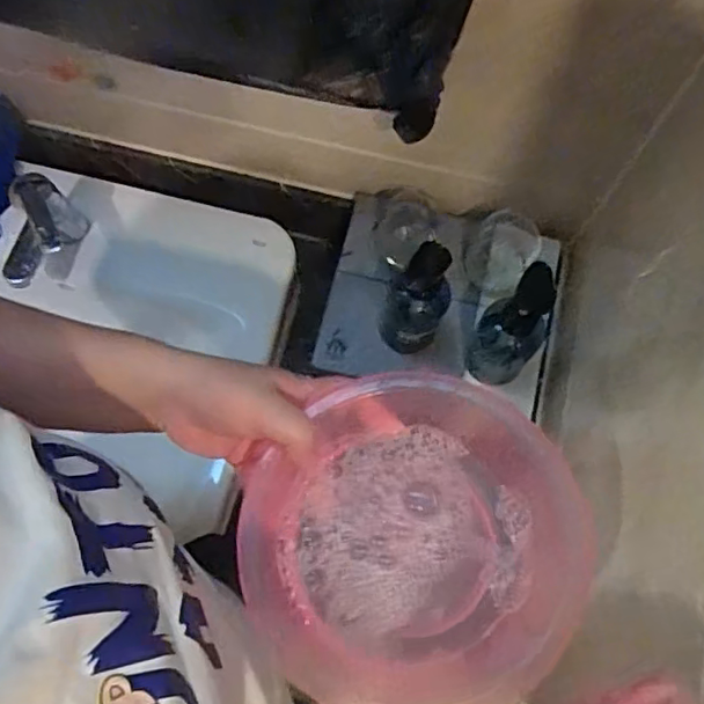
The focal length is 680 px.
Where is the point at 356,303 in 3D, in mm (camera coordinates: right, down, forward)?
(5, -56, 794)

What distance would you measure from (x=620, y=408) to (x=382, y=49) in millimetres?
460

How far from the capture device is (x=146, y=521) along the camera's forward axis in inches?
12.91

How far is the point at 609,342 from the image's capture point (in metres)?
0.800

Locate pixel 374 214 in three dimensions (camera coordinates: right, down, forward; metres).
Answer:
(0.027, -0.163, 0.814)

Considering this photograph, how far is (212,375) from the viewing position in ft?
1.371

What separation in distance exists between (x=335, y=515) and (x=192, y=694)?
0.172 metres

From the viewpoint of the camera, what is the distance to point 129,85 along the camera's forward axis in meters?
0.778

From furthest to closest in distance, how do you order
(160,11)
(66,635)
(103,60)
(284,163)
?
(284,163), (103,60), (160,11), (66,635)

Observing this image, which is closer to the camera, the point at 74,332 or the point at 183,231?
the point at 74,332

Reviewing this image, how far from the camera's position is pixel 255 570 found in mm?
426

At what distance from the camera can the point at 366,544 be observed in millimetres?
436

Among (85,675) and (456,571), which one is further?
(456,571)

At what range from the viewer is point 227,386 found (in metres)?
0.414

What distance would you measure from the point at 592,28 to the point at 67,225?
59.5cm

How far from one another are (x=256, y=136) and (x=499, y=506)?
54.8cm

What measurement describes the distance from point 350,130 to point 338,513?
0.467m

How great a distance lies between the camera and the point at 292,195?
35.19 inches

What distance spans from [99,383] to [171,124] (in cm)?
49.4

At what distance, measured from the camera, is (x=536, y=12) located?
0.585m

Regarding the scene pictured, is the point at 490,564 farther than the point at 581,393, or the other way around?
the point at 581,393

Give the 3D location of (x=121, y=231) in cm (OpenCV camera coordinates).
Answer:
(-29.3, -15.3, 86.3)

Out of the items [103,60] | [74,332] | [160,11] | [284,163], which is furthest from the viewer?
[284,163]
